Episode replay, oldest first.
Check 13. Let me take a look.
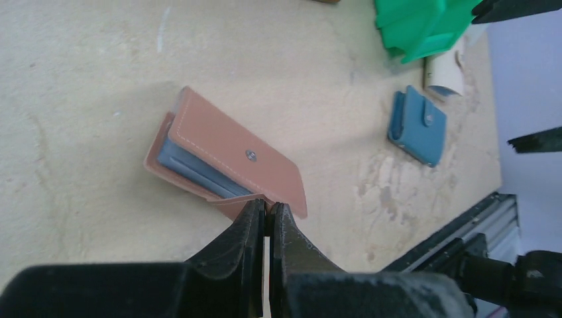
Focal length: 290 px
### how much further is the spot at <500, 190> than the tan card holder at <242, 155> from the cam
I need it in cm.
42.4 centimeters

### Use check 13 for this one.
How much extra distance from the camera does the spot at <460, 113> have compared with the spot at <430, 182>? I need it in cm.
6.6 centimeters

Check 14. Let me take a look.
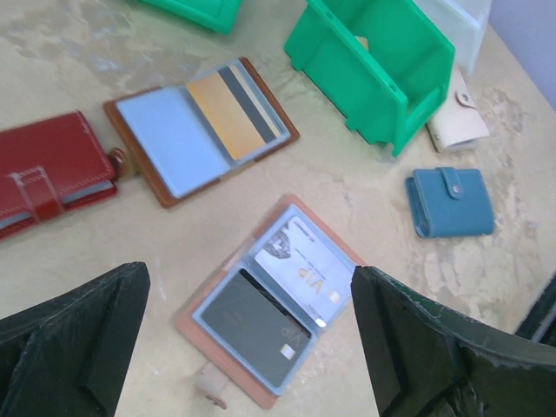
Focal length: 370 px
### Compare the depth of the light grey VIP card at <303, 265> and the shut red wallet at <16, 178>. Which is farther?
the light grey VIP card

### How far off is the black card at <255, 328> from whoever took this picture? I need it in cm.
30.1 centimeters

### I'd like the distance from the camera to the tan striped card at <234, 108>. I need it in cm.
34.9 centimeters

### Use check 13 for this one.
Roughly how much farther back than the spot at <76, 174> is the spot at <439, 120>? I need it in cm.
22.5 centimeters

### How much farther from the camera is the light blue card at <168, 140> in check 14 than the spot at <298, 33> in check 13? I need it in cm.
4.3 centimeters

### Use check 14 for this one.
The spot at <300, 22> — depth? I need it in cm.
37.5 centimeters

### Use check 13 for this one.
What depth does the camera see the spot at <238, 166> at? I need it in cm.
16.4 centimeters

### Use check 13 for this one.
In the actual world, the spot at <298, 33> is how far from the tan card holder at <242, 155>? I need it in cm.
16.3 centimeters

